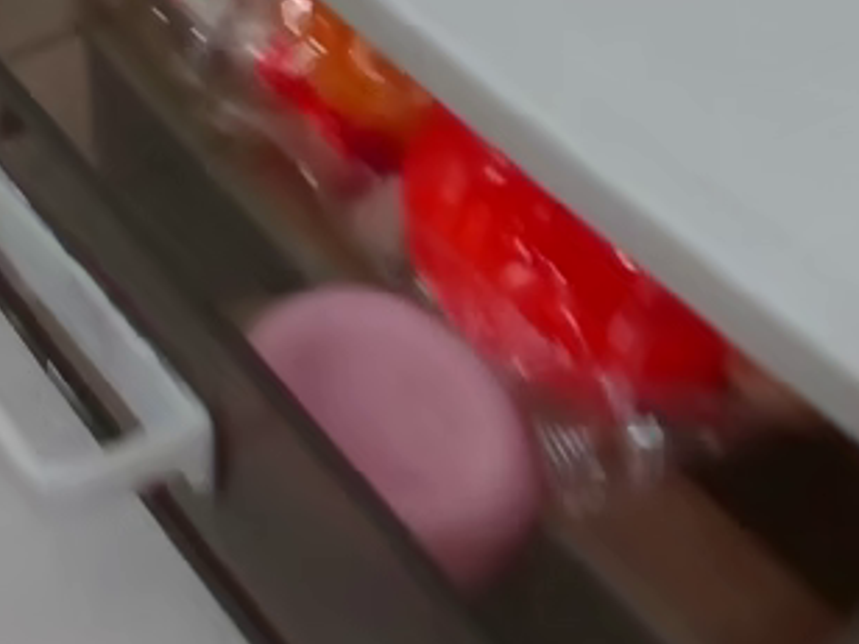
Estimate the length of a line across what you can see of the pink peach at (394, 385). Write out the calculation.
Real size ~ 6.6 cm
Edges: (313, 290), (525, 538)
Size in the image = sqrt((525 - 313)**2 + (538 - 290)**2) = 326 px
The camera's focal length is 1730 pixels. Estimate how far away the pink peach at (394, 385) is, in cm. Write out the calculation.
Distance = focal length * real size / size in the image = 1730 * 6.6 / 326 = 35.0 cm
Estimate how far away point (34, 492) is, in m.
0.33
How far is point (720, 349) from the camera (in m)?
0.36
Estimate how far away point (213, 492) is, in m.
0.35
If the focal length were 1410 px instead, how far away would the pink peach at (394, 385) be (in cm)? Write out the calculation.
Distance = focal length * real size / size in the image = 1410 * 6.6 / 326 = 28.5 cm
